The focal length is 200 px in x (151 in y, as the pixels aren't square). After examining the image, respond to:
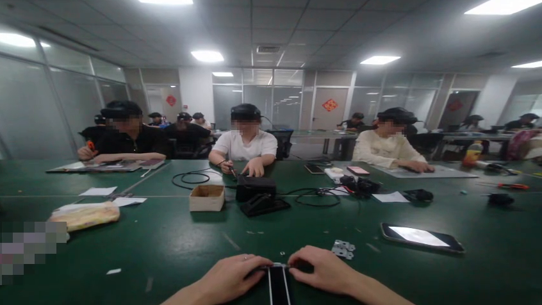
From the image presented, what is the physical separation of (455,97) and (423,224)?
932.2 cm

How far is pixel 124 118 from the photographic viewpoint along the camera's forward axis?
4.312 ft

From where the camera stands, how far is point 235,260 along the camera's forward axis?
1.112 feet

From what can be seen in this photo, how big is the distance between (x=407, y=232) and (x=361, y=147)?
1.144m

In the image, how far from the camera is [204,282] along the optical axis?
29.3 cm

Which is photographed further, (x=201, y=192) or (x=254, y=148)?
(x=254, y=148)

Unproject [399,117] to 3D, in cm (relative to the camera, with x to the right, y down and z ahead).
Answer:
(85.2, -30.7, 142.0)

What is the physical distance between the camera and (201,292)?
0.906 ft

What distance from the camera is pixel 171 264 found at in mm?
384

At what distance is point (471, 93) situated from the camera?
7.510 metres

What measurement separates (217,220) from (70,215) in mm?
377

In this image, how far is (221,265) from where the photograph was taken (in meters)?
0.330

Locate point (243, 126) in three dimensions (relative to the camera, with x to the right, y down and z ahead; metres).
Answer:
(-0.170, -0.210, 1.259)

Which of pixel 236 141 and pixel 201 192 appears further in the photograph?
pixel 236 141

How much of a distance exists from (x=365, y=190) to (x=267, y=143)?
71.1cm

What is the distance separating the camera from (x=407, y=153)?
5.175 ft

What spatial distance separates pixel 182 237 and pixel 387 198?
0.725 metres

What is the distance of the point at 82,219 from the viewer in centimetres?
48.7

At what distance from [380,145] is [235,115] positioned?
1.096m

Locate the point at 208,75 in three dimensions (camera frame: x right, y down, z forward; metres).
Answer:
(-1.715, -2.780, 5.715)
